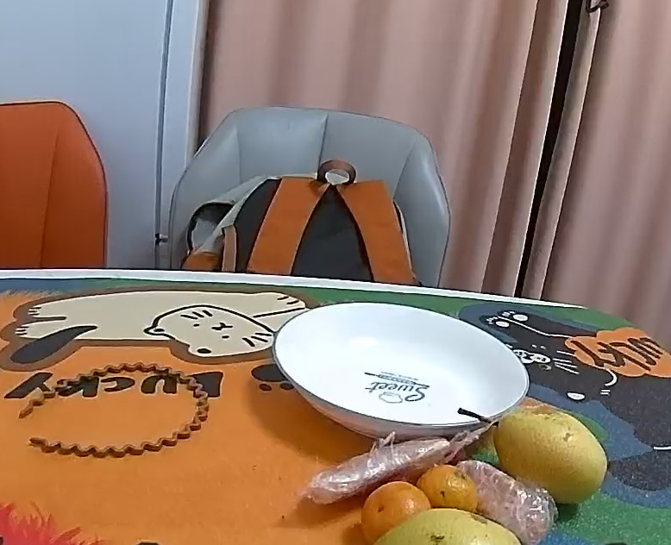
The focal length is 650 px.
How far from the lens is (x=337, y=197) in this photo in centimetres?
105.4

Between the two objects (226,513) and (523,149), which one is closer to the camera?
(226,513)

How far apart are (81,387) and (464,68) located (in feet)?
4.973

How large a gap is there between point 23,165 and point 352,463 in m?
1.019

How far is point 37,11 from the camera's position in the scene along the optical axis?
3.700ft

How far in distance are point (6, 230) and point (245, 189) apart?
48.5cm

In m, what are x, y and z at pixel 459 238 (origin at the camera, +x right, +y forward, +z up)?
(0.371, 1.924, 0.108)

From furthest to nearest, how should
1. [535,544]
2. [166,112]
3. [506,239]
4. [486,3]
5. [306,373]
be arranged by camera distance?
[506,239] → [486,3] → [166,112] → [306,373] → [535,544]

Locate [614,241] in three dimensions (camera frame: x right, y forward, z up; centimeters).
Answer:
(88.8, 193.3, 12.7)

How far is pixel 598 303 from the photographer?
201.1 centimetres

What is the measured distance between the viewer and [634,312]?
2055mm

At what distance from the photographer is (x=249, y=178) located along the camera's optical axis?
3.643 feet

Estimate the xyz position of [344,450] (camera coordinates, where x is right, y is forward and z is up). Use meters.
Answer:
(0.006, 0.447, -0.127)

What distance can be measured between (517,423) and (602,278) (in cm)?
174.8

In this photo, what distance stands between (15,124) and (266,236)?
0.594 meters

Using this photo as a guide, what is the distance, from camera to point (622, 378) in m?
0.612

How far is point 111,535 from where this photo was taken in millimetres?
340

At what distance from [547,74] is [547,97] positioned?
69 mm

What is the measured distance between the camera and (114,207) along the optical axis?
4.198 feet

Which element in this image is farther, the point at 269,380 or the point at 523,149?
the point at 523,149

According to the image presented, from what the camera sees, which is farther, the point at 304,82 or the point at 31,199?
the point at 304,82

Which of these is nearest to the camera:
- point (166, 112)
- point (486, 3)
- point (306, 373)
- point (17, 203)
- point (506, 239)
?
point (306, 373)

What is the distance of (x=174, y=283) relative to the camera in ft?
2.341
